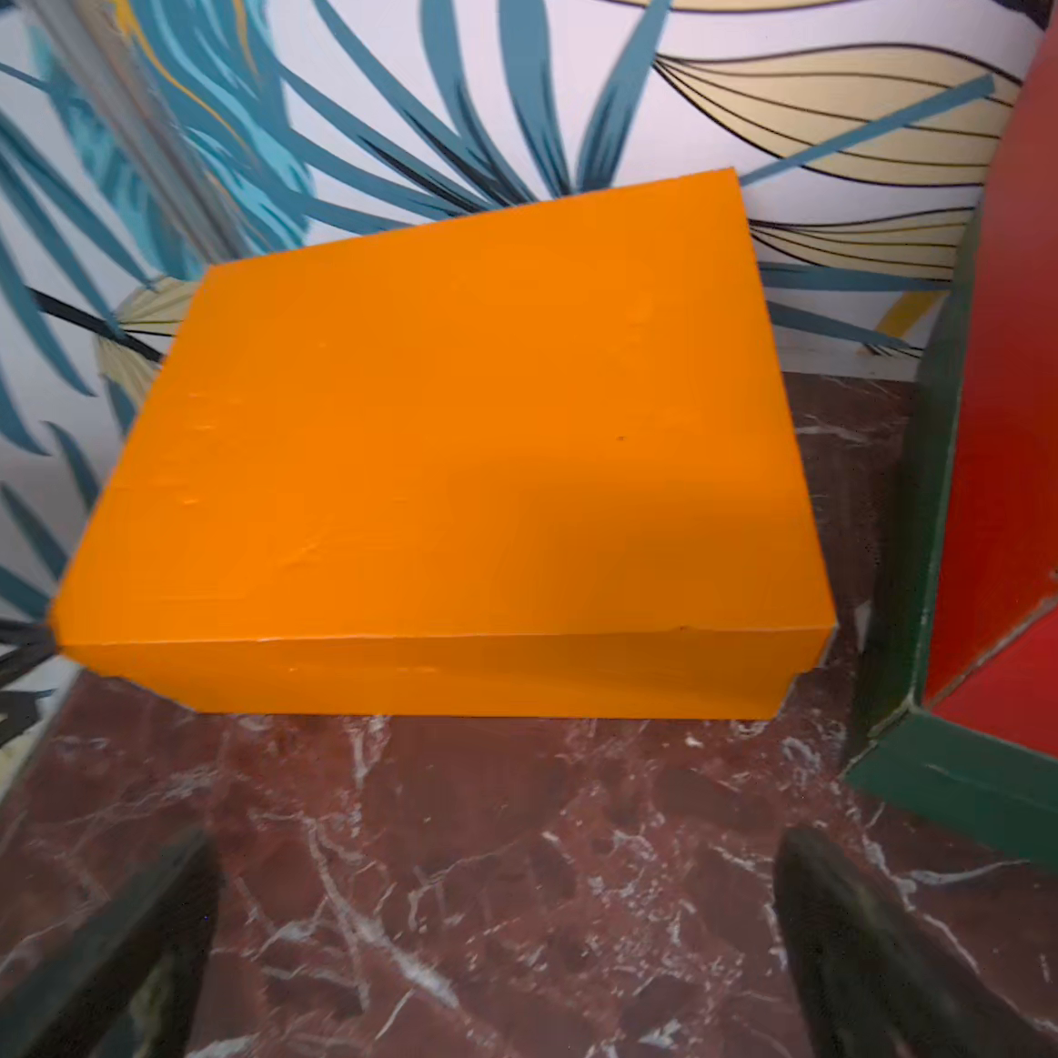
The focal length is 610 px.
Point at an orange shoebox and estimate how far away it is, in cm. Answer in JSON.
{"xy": [458, 489], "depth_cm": 27.0}
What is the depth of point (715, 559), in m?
0.225
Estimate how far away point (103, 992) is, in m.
0.068
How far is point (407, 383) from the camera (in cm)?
31.1
